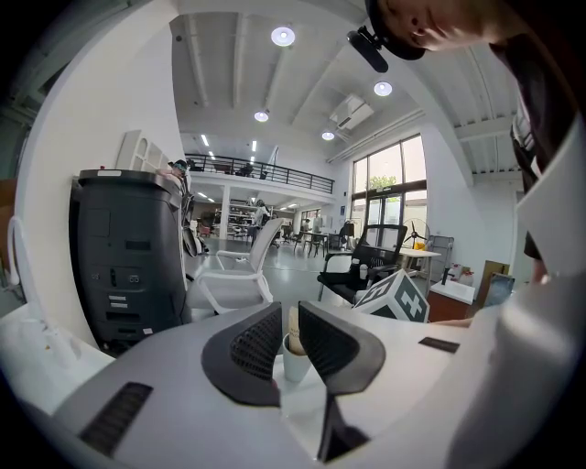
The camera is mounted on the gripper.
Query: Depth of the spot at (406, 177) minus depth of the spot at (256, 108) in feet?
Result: about -2.7 feet
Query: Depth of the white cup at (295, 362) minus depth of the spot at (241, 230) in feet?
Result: about -15.9 feet
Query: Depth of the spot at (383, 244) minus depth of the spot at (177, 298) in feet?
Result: about 1.6 feet
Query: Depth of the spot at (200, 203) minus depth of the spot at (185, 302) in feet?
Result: about 15.3 feet
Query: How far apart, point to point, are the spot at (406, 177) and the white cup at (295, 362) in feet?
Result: about 16.5 feet
